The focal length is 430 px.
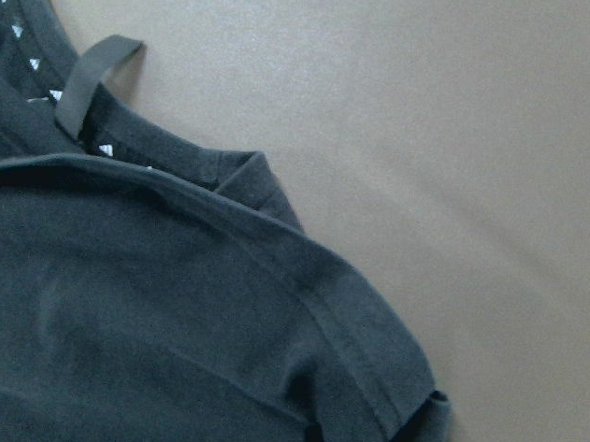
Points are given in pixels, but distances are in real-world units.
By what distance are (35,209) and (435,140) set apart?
171 millimetres

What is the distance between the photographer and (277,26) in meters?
0.182

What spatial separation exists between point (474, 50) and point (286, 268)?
0.111 m

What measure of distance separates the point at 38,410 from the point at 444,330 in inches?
6.52

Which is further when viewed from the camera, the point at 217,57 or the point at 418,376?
the point at 217,57

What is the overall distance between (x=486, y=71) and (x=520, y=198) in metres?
0.050

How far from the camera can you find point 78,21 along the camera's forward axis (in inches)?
7.86

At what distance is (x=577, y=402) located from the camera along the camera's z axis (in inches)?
5.73

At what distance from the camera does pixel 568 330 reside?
0.149 m

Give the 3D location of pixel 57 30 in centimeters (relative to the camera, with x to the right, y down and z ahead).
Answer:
(-11.0, -8.9, 20.0)

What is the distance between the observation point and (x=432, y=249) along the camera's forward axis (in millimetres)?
160

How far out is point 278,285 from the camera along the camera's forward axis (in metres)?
0.168

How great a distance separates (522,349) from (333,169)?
0.307 feet

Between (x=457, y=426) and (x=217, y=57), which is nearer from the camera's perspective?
(x=457, y=426)

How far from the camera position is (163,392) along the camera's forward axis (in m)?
0.171

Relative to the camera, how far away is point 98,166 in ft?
0.603

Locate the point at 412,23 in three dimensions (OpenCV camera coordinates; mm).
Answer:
(47, -79, 172)

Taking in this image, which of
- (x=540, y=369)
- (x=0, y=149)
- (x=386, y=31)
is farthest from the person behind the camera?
(x=0, y=149)

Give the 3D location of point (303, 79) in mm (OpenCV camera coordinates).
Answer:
(3, -58, 177)

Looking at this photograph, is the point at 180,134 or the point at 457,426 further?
the point at 180,134

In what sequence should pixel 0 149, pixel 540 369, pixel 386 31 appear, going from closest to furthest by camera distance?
pixel 540 369 < pixel 386 31 < pixel 0 149

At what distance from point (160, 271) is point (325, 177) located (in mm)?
78

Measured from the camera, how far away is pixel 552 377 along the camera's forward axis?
0.148 meters
